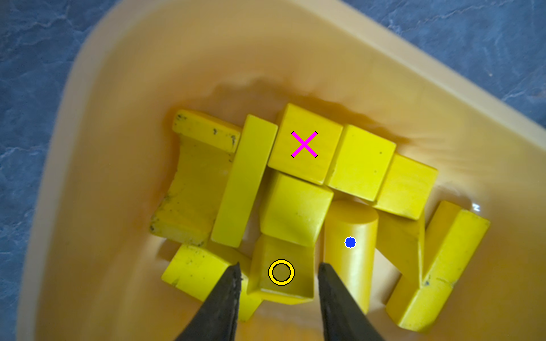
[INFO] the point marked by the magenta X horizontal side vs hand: Right.
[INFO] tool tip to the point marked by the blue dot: 4.4 cm.
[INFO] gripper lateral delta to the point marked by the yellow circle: Right 0.3 cm.
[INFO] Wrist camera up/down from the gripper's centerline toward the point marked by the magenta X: Up.
